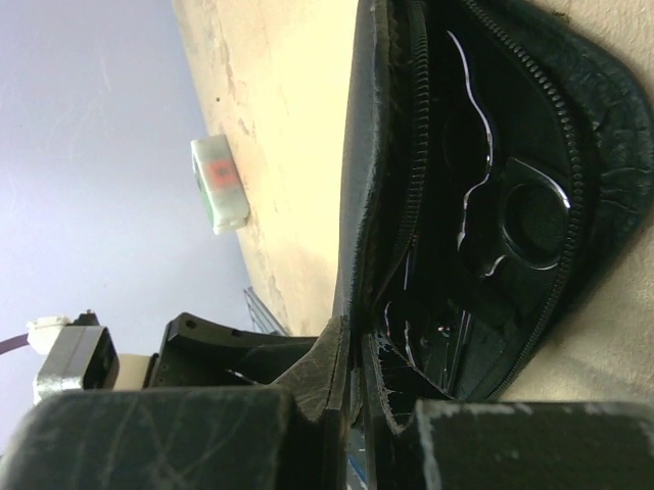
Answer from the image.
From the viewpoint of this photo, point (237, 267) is 80 cm away.
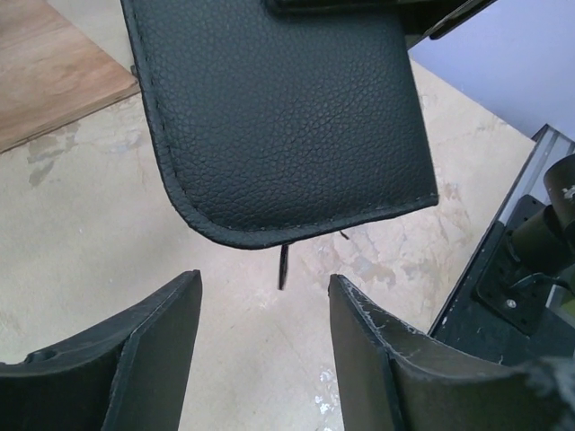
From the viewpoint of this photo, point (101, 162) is 39 cm away.
